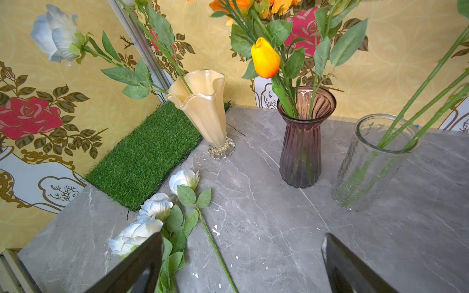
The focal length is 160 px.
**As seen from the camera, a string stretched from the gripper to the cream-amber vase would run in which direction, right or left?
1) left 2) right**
1) left

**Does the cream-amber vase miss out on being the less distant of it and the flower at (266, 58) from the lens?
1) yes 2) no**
1) yes

